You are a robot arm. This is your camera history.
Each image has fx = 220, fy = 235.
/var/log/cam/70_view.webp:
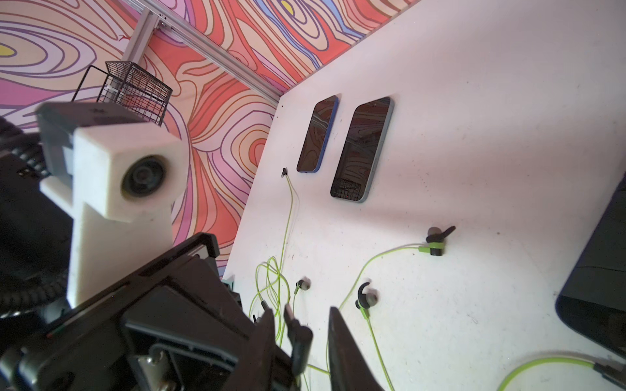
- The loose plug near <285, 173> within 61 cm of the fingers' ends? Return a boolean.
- true
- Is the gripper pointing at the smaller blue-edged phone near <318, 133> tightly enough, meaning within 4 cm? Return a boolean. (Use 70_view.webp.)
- true
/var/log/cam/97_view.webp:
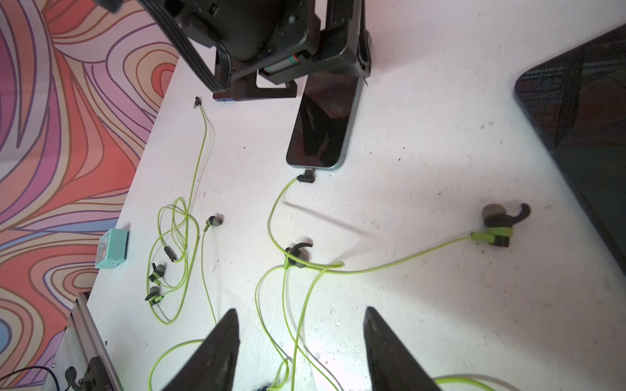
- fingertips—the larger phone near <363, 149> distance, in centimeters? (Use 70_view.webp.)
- 27 cm
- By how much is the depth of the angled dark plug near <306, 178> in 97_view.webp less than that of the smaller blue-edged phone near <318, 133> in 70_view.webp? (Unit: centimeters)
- 21 cm
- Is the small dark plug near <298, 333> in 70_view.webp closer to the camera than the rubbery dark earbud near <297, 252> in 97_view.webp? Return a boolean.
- true
